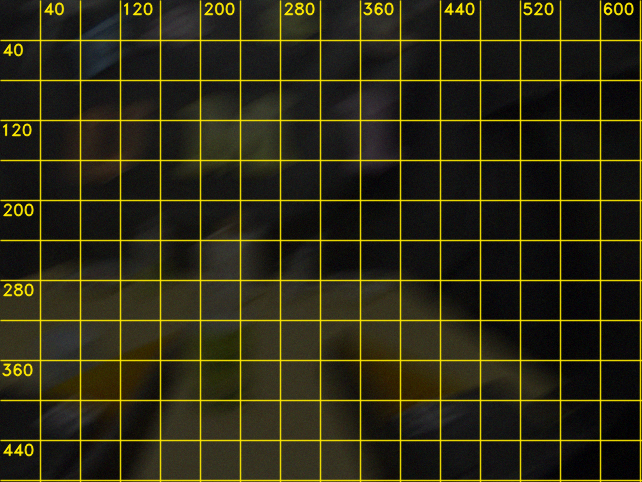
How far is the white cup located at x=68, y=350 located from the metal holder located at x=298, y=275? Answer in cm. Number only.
56.0
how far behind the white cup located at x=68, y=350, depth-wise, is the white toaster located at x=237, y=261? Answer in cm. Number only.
43.6
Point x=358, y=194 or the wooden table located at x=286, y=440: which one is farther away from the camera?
point x=358, y=194
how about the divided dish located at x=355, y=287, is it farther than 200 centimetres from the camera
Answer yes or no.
no
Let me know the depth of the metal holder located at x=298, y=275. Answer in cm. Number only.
74.2
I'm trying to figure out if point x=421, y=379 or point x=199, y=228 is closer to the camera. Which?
point x=421, y=379
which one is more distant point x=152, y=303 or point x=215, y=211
point x=215, y=211
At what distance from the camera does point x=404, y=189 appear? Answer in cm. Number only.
100.1
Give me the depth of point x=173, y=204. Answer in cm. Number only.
87.2
